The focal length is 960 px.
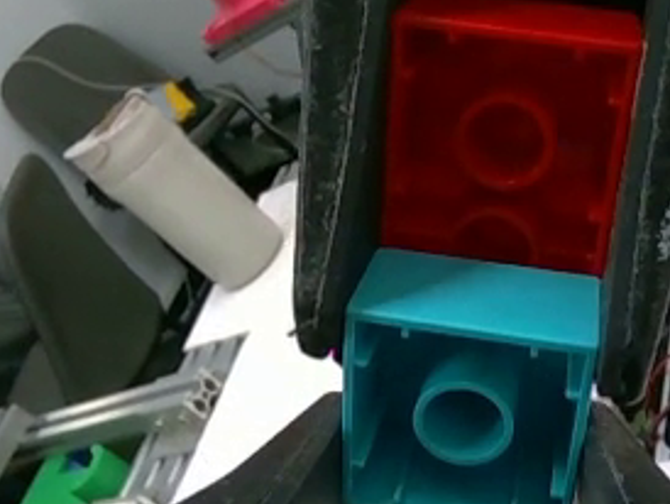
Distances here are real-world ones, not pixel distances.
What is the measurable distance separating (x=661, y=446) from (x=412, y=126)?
1.293 ft

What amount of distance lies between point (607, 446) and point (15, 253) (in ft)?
5.82

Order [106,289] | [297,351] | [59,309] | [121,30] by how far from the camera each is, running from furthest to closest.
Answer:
[121,30] > [106,289] > [59,309] > [297,351]

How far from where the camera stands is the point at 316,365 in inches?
29.51

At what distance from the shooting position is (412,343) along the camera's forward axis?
0.12 meters

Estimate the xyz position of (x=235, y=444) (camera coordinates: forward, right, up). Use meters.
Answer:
(0.749, -0.073, -0.147)

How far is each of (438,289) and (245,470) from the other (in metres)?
0.03

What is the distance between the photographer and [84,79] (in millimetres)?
2827

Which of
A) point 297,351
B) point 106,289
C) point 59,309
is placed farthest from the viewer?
point 106,289

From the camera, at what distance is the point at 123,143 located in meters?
0.83

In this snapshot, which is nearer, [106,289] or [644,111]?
[644,111]

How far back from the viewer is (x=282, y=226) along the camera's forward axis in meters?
0.95

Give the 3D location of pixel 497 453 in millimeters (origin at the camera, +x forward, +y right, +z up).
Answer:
(124, 21, -26)

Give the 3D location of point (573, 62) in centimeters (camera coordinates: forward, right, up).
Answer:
(11.6, 2.9, 2.3)

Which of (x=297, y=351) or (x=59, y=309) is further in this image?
(x=59, y=309)

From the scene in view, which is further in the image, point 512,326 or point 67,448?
point 67,448

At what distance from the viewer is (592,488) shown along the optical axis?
4.42 inches

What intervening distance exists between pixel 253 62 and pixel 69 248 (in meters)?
1.03

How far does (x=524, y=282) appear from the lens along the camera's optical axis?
124 mm

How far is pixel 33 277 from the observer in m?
1.81

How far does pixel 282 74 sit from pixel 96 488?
198.4cm

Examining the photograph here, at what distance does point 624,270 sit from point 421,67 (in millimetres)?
36

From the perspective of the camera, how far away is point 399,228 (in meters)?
0.13
